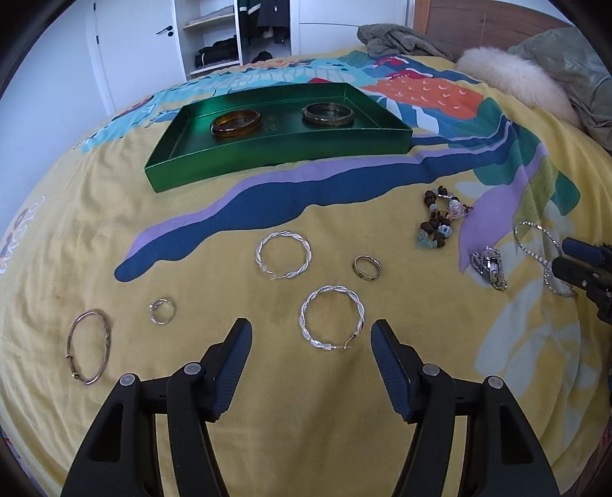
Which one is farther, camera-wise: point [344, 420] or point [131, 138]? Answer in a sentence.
Point [131, 138] is more distant.

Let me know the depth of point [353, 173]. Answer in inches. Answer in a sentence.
The camera is 8.5 in from point [353, 173].

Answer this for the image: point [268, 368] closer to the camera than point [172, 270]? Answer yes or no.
yes

